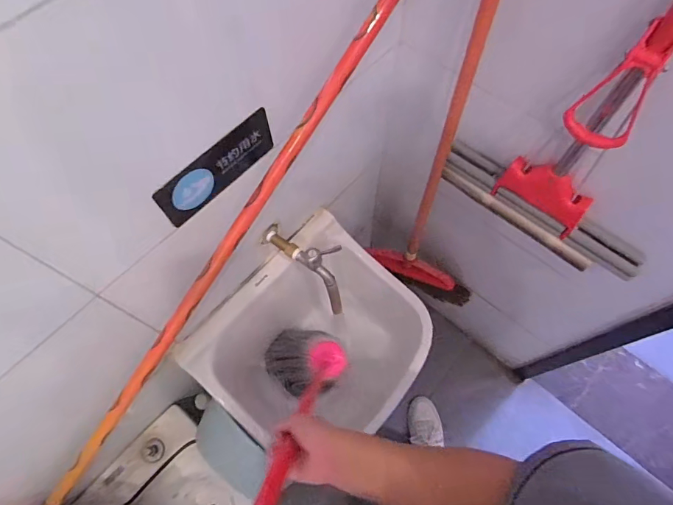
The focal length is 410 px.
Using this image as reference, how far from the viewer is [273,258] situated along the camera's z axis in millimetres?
821

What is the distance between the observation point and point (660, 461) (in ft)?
3.77

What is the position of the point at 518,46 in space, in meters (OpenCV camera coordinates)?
(0.243, -0.275, 0.555)

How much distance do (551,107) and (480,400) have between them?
2.962ft

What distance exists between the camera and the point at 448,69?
0.65 m

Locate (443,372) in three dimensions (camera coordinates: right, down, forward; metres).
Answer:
(0.327, 0.365, 1.265)

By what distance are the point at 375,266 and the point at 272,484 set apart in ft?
1.69

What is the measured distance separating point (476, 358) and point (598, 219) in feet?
1.81

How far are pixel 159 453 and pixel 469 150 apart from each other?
838mm

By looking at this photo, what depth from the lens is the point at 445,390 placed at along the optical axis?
1.25 m

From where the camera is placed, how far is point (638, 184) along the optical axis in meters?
0.75

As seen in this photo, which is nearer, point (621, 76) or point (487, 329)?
point (621, 76)

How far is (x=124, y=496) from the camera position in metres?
0.80

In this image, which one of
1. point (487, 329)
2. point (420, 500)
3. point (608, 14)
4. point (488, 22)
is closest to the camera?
point (420, 500)

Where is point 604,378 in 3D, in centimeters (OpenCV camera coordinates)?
(78.1, 36.7, 120.7)

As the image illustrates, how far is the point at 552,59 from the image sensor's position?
53.7cm

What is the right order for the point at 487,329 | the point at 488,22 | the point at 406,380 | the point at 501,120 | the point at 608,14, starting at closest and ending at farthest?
the point at 608,14, the point at 488,22, the point at 501,120, the point at 406,380, the point at 487,329

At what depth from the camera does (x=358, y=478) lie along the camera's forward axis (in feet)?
1.43

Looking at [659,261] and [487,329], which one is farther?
[487,329]

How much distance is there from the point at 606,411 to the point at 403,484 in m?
1.08

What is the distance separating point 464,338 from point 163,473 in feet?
2.84

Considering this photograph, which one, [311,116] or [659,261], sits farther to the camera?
[659,261]

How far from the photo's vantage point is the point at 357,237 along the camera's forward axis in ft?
4.04
